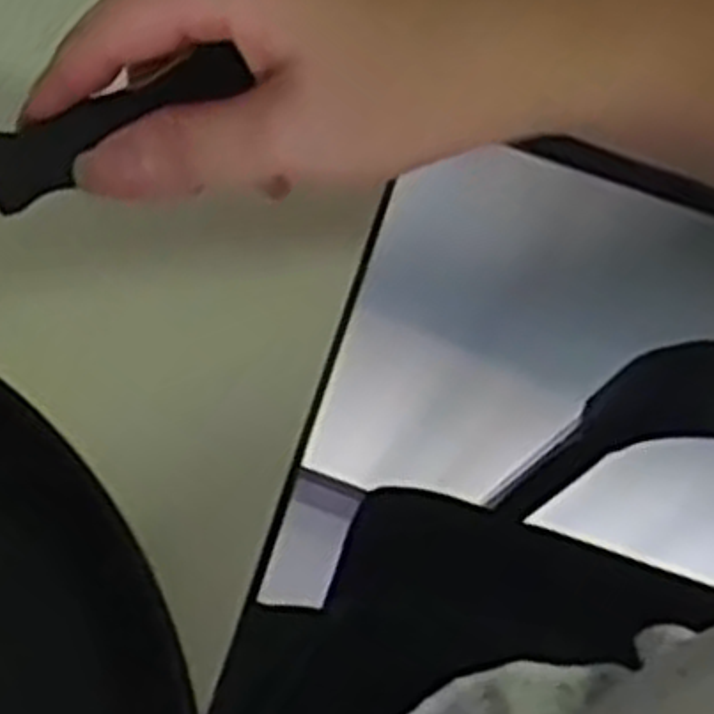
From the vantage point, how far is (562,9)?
0.288 m

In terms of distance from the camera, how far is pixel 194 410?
1.150 feet

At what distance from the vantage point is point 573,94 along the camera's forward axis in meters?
0.286

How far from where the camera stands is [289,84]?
268mm

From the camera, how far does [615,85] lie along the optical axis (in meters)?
0.290

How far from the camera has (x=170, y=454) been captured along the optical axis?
0.346m

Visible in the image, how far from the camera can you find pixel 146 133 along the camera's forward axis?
28.4 centimetres

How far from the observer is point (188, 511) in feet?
1.119

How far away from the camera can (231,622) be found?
1.078 ft
